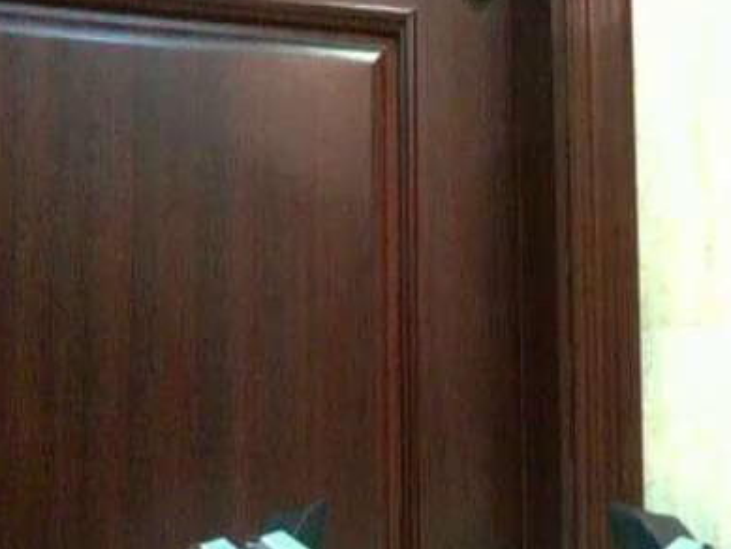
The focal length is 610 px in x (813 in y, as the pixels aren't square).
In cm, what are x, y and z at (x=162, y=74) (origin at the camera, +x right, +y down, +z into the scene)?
(-19.2, -14.4, 62.4)

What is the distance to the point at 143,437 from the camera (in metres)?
0.59

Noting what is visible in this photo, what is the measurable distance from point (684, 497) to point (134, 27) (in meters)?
0.62

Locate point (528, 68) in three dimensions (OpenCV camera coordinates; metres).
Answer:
(0.170, -0.159, 0.625)

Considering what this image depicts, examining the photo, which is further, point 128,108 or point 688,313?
point 128,108

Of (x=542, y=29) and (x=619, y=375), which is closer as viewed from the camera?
(x=619, y=375)

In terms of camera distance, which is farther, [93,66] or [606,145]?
[93,66]

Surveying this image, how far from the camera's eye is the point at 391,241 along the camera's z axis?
63.5 centimetres

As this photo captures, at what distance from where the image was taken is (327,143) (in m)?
0.64

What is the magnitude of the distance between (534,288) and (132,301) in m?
0.39

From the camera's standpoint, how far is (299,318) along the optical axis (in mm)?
619

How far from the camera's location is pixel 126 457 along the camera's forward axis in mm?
592

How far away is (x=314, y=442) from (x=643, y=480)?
31.7 centimetres

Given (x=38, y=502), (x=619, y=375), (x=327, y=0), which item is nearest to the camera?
(x=619, y=375)

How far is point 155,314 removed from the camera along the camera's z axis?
1.983ft

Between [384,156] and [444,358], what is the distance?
16.8cm

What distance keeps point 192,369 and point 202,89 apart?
20.5cm

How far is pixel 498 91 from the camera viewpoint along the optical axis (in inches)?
25.94

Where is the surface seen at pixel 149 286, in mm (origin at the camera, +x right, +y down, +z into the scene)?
(-202, 10, 606)

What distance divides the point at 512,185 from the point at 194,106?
0.33 meters

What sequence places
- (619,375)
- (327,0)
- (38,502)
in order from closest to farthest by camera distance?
1. (619,375)
2. (38,502)
3. (327,0)

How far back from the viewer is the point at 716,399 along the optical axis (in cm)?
55.0

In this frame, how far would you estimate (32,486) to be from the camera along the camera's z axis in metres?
0.58
